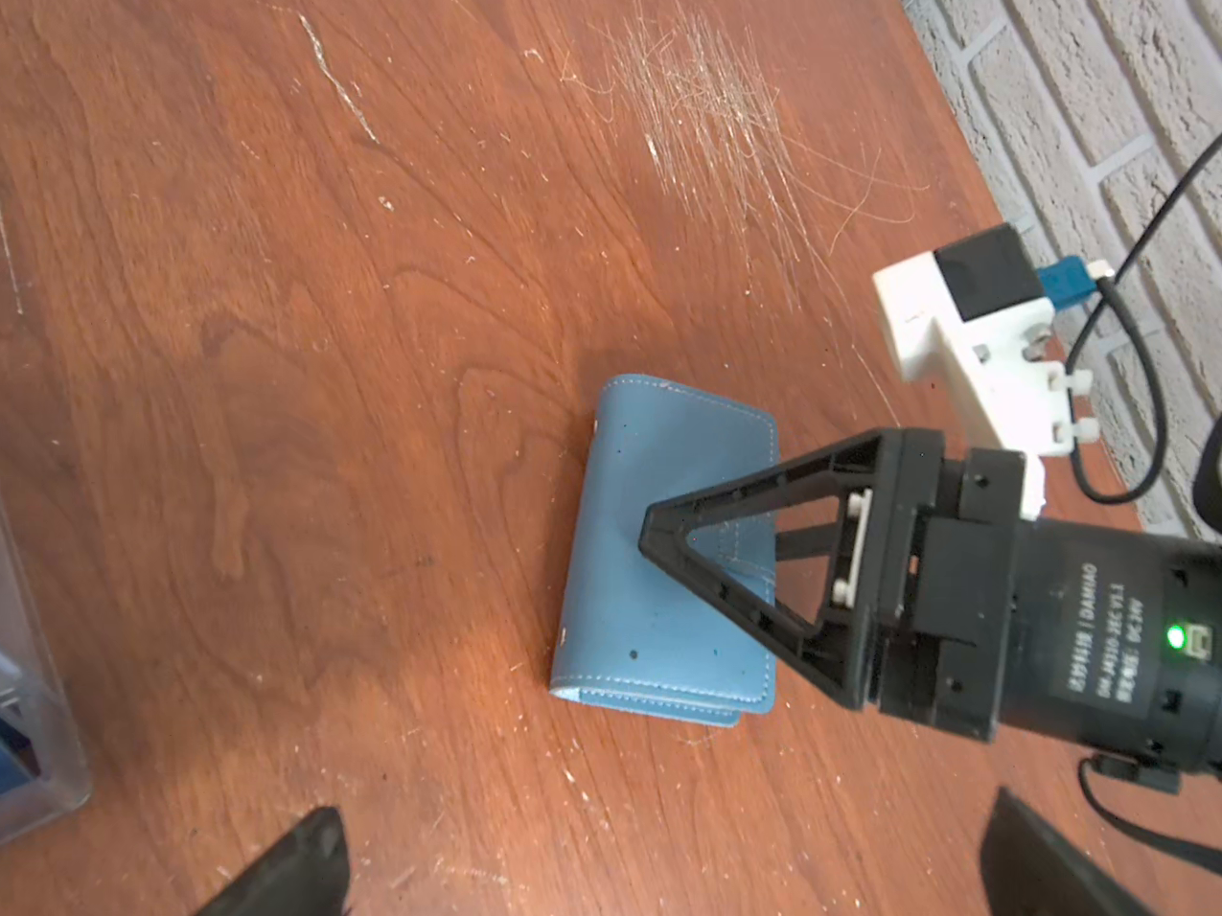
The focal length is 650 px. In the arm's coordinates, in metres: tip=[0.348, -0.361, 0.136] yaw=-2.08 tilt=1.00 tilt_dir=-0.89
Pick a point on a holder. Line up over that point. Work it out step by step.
Holder: at (639, 634)
Where the gripper would land: (448, 814)
Error right in the image ≈ 0.045 m
Error up in the image ≈ 0.047 m
Image right, in the arm's axes = (cos(yaw), sin(yaw)) = (cos(-2.08), sin(-2.08)) = (-0.487, -0.873)
Image up, in the arm's axes = (-sin(yaw), cos(yaw)) = (0.873, -0.487)
Move = error right · image right + error up · image up = 0.045 · (-0.487, -0.873) + 0.047 · (0.873, -0.487) = (0.019, -0.062) m
New position = tip + move = (0.348, -0.361) + (0.019, -0.062) = (0.367, -0.423) m
Length of the move = √(0.019² + (-0.062)²) = 0.065 m
Lined up already (within 0.02 m)? 0.065 ≥ 0.02, so no
